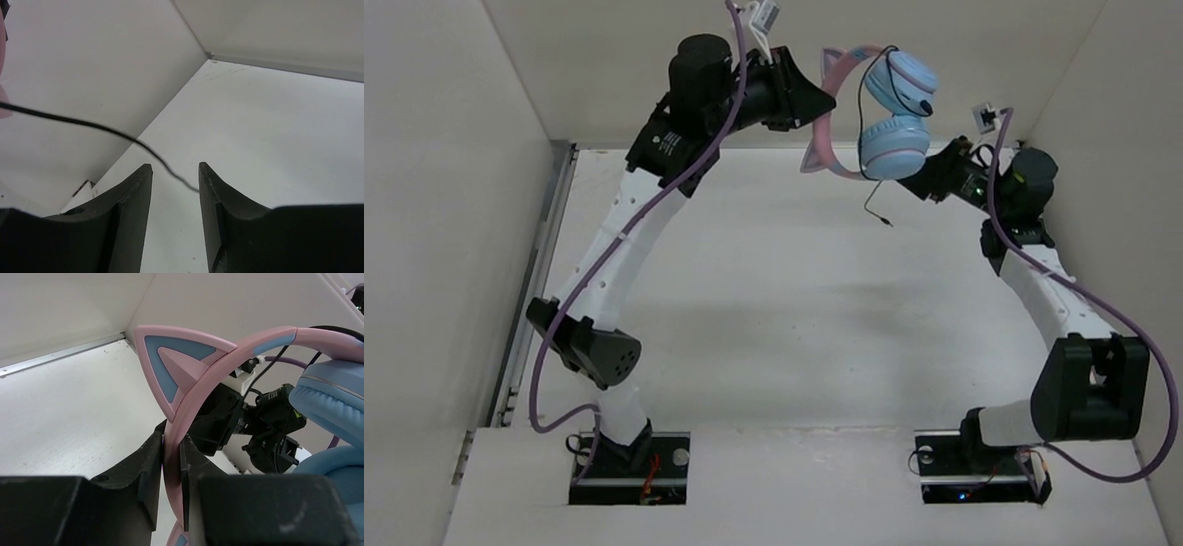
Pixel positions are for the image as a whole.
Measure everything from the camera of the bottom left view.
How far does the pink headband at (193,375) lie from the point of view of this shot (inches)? 4.6 inches
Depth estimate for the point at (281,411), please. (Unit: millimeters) 355 millimeters
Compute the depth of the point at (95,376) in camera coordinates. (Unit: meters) 0.683 meters
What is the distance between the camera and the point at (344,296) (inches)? 20.1 inches
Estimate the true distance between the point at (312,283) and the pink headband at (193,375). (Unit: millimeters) 574 millimeters
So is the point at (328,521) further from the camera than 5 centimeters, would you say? no
